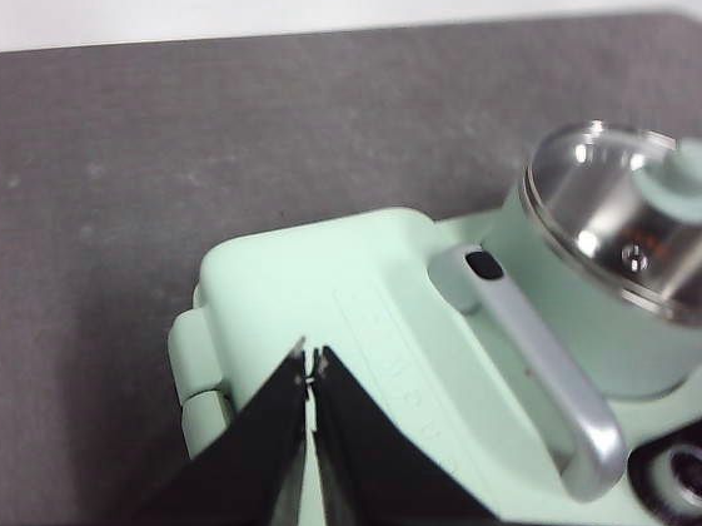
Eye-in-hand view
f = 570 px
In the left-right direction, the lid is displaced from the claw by 18.7 centimeters to the right.
